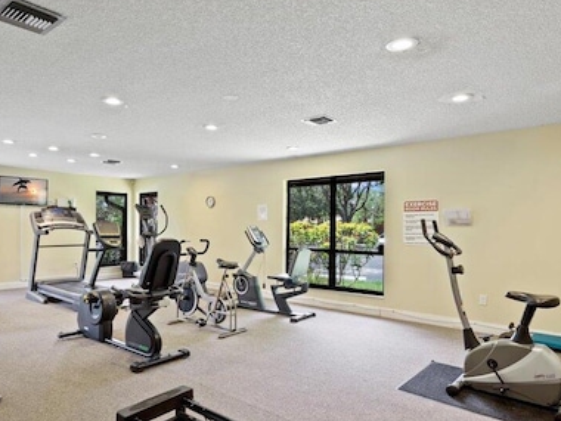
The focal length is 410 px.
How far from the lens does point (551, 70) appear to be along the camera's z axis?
329cm

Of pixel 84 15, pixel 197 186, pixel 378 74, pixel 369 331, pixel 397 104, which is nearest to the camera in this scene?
pixel 84 15

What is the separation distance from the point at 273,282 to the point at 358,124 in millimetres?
3355

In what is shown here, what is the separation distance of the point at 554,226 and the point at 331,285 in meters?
3.06

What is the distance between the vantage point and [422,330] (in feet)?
17.5

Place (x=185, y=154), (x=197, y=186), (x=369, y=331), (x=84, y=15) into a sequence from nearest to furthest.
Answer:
(x=84, y=15), (x=369, y=331), (x=185, y=154), (x=197, y=186)

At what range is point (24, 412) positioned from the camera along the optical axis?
2.63 m

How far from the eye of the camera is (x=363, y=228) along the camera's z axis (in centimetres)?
653

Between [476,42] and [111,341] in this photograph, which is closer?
[476,42]

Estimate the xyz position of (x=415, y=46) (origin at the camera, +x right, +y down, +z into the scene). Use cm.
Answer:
(85, -106, 280)

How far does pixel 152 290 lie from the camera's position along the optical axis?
3895 millimetres

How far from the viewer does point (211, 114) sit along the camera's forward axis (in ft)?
14.0

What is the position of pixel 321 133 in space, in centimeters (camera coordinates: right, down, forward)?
(48, -96, 524)

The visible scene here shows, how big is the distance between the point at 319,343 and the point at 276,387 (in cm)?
140

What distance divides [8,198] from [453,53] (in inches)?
326

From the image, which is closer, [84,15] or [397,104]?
[84,15]

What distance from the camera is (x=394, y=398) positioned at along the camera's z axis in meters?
3.23

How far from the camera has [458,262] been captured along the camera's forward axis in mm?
5549

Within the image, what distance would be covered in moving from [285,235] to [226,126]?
2966mm

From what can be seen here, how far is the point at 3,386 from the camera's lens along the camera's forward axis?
10.0 feet

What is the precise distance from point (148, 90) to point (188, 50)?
3.07 feet

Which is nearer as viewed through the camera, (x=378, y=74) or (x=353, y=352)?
(x=378, y=74)

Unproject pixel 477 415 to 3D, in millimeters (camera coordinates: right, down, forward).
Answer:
(1393, 1478, 3027)
